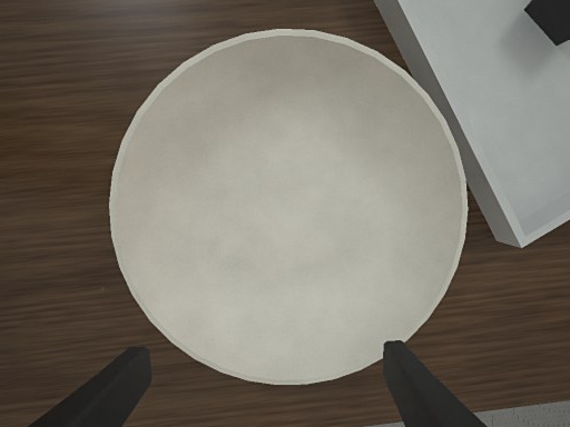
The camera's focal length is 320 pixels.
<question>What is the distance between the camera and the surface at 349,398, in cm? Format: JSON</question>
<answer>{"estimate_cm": 22.7}</answer>
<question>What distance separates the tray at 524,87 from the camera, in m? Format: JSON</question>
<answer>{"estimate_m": 0.202}</answer>
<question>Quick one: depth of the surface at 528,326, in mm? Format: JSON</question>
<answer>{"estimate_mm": 223}</answer>
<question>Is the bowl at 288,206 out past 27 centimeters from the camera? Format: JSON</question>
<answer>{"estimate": false}</answer>
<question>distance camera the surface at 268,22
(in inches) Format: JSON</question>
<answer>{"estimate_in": 7.8}</answer>
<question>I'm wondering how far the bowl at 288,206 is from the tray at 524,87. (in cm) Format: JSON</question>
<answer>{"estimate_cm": 16.9}</answer>
